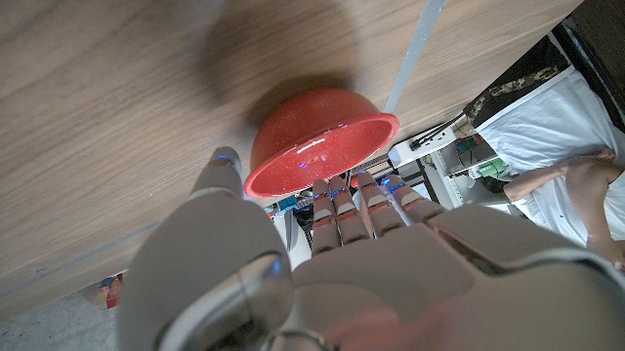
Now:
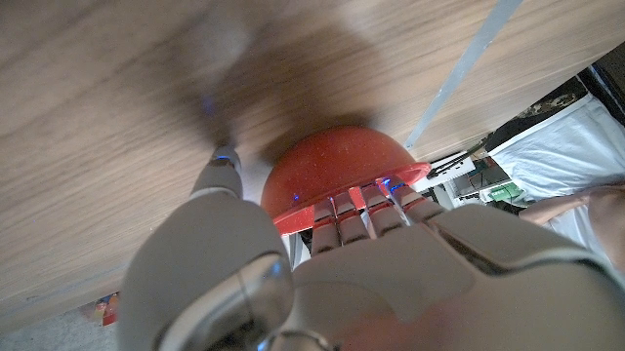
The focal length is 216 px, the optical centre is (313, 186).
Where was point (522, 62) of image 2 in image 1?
[481, 26]
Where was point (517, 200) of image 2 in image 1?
[503, 175]
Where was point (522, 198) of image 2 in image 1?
[508, 172]
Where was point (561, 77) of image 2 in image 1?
[524, 43]
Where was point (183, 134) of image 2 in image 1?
[178, 88]
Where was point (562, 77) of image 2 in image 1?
[526, 43]
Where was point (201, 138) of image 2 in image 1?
[194, 94]
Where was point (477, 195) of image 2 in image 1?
[466, 172]
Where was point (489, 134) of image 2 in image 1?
[469, 104]
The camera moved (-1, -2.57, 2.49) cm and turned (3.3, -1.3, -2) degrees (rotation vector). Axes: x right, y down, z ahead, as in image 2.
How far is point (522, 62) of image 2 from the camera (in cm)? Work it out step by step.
Match in image 1: (481, 26)
Lens distortion: small, but non-square pixels can throw off triangulation
Depth ≈ 18.7 cm
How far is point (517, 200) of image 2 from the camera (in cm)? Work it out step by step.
Match in image 1: (503, 175)
Lens distortion: small
With the camera's turn undone = (503, 175) rotated by (-3.3, 1.3, 2) degrees = (512, 194)
Parallax in y = 194 - 200 = -6 px, too small to triangulate
Depth ≈ 141.7 cm
